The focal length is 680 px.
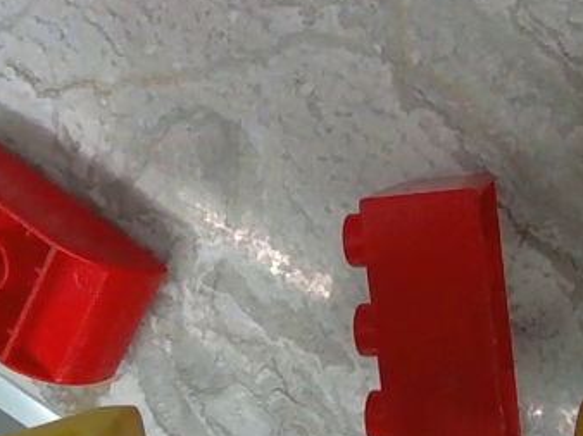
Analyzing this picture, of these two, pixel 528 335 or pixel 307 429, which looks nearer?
pixel 528 335

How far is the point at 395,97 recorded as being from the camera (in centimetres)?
13.5

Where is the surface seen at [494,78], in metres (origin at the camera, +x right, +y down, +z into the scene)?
(0.040, -0.027, 0.128)

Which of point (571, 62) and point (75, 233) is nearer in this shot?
point (571, 62)

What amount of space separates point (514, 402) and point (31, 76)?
132 mm

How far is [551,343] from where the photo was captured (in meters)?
0.131

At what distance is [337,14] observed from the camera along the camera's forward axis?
0.137 meters

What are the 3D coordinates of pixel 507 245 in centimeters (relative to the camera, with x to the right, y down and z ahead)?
(4.3, 0.5, 13.1)

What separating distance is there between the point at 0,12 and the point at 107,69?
0.033 metres

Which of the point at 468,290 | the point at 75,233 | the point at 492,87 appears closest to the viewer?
the point at 468,290

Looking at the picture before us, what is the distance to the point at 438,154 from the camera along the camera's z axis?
0.134 meters

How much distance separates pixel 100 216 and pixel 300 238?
5.1 cm

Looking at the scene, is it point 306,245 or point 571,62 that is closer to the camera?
point 571,62

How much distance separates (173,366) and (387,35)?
91 mm

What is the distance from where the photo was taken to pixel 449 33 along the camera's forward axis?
0.425ft

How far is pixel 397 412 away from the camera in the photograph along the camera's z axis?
11.1 centimetres

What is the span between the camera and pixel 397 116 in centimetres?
13.6

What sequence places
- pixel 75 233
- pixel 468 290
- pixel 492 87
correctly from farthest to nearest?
pixel 75 233 > pixel 492 87 > pixel 468 290

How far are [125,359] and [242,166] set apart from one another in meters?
0.057

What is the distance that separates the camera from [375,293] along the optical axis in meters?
0.110

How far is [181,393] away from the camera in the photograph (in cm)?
16.4

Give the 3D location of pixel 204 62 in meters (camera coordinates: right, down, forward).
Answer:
(-0.019, -0.034, 0.150)
